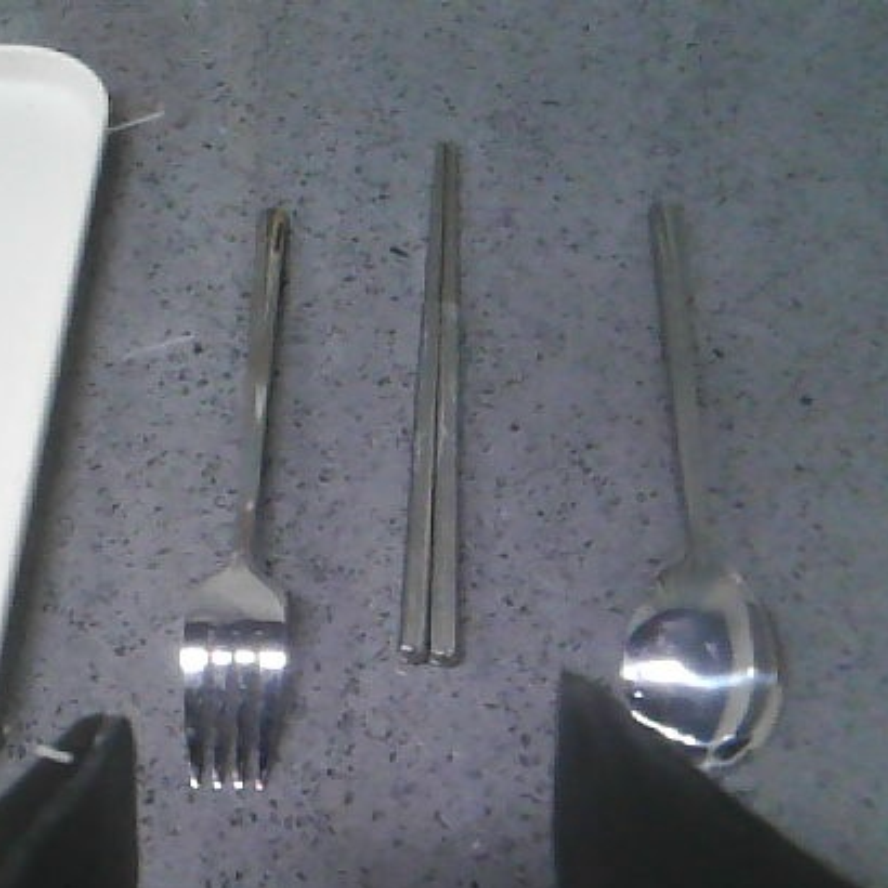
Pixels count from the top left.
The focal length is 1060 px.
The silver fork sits 0.140 metres from the gripper's fingertips.
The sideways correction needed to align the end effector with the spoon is 0.084 metres right.
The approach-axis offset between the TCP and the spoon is 0.129 metres.
